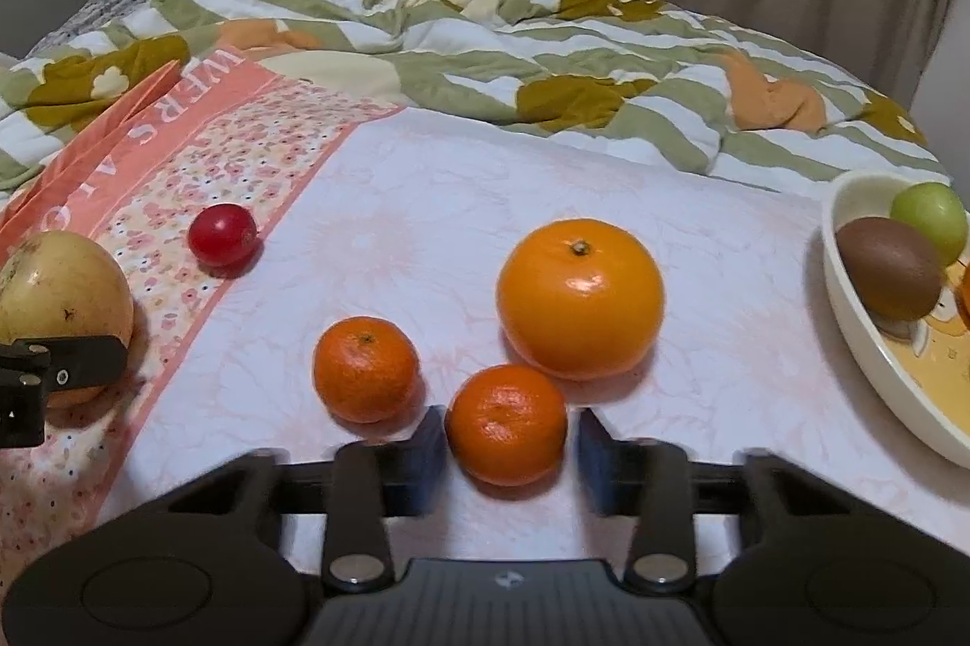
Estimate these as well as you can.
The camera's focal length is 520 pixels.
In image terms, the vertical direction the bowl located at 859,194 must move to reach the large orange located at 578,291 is down.
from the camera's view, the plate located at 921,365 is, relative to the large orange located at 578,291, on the right.
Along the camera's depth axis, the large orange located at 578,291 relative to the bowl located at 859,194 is closer.
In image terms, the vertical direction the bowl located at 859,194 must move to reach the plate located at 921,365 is down.
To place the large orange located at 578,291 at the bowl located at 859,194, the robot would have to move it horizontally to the right in the image.
